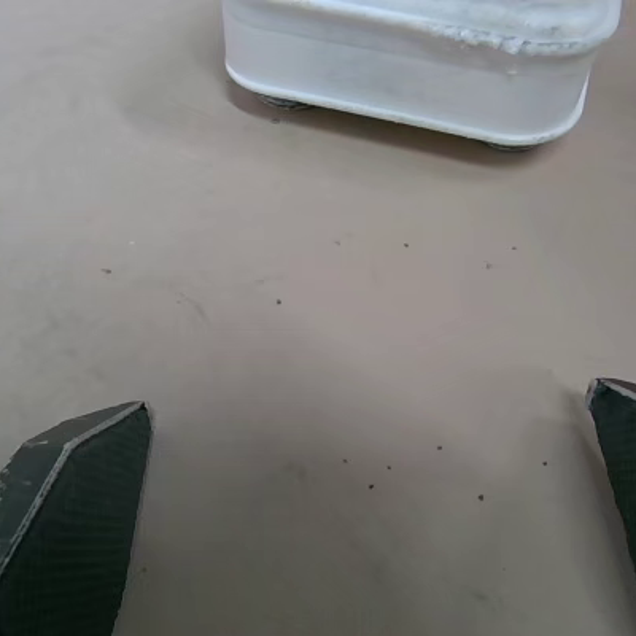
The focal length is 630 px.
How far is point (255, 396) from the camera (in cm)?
11.1
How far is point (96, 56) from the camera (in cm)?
17.0
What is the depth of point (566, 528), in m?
0.097
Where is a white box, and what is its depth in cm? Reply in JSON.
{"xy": [418, 56], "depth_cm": 12.6}
